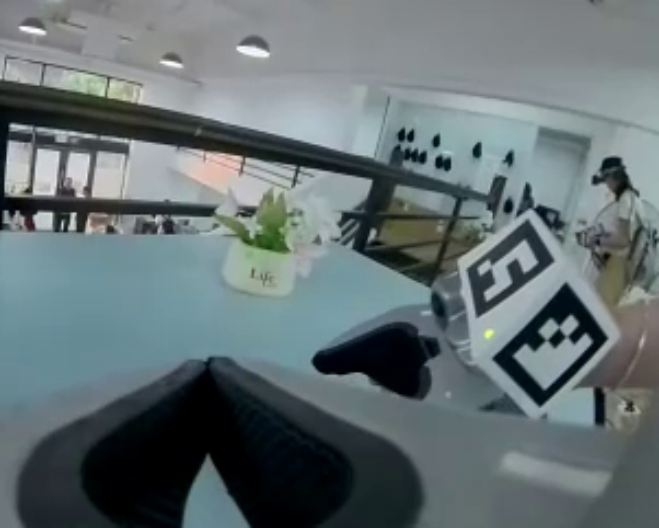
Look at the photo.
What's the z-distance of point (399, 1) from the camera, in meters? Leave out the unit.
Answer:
4.205
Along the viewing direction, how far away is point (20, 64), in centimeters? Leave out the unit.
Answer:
328.1
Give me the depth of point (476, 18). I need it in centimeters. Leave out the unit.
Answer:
402.5
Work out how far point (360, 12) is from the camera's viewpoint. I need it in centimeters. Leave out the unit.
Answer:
446.0
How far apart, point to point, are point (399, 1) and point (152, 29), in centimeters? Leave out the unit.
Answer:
450.1
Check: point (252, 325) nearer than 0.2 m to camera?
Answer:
No
